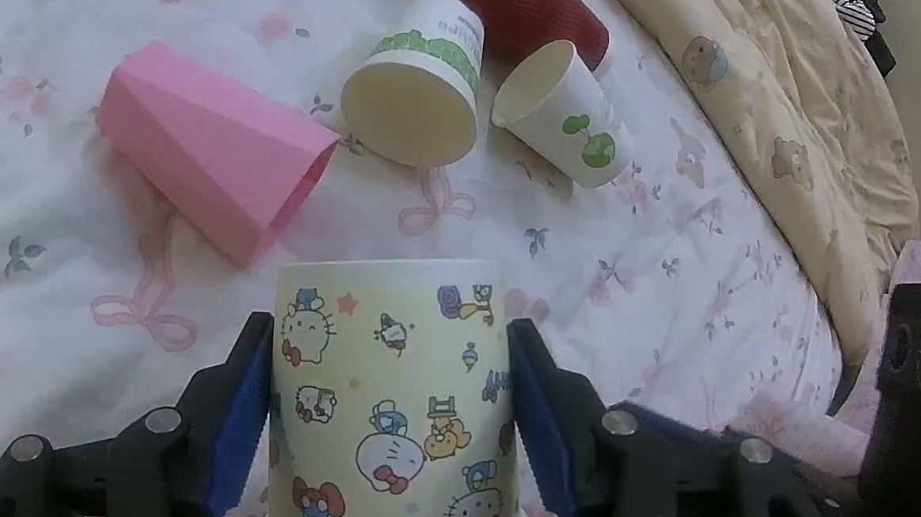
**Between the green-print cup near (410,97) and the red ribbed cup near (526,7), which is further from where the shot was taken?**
Probably the red ribbed cup.

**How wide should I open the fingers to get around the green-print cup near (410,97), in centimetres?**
Probably around 6.3 cm.

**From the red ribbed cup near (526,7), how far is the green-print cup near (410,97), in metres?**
That's roughly 0.125 m.

